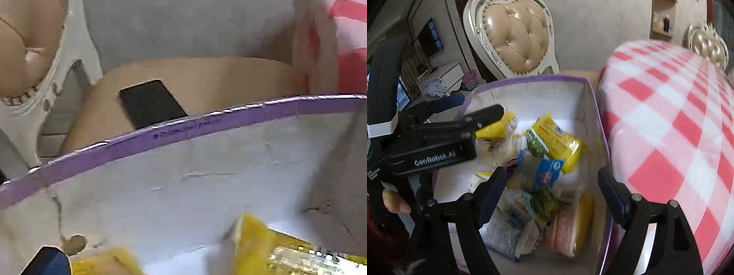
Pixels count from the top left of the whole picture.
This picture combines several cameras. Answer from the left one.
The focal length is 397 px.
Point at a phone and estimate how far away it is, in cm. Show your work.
Pixel: (154, 101)
Opposite edges: (123, 110), (174, 97)
Size in the image = √((174 - 123)² + (110 - 97)²) = 53 px
Actual size ≈ 8.3 cm
Distance from the camera = focal length · actual size / size in the image = 397 · 8.3 / 53 = 62.2 cm
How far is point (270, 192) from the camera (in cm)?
28.0
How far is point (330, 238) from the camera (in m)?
0.297
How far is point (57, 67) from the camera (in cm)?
64.3
